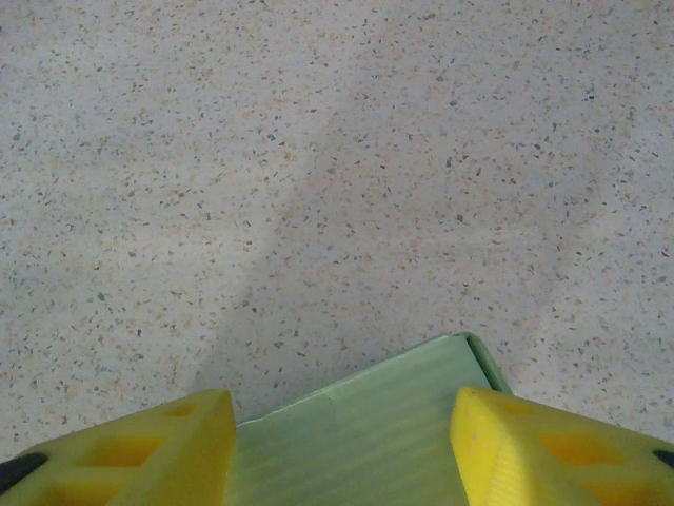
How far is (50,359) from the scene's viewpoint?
20.6 cm

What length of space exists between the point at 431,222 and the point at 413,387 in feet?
0.420

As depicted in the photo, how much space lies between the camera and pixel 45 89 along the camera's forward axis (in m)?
0.251

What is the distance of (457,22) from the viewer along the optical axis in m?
0.242

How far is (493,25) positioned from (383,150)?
0.340ft

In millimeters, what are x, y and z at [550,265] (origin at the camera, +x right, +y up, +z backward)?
(104, -4, -201)

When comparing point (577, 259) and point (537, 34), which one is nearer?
point (577, 259)

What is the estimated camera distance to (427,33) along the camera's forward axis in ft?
0.793

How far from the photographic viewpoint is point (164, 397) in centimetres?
19.8

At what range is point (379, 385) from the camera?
0.098 metres

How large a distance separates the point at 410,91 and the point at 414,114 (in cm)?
1.5

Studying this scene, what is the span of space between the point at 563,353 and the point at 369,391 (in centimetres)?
13.5

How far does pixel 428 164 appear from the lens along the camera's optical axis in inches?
8.66

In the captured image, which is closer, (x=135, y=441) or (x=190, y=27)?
(x=135, y=441)

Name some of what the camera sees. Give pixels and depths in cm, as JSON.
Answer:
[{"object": "box", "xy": [369, 432], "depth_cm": 9.3}]

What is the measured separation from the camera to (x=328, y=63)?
0.791ft

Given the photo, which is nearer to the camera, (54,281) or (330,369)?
(330,369)

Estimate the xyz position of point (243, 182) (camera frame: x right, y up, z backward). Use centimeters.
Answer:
(-5.2, 4.0, -22.5)
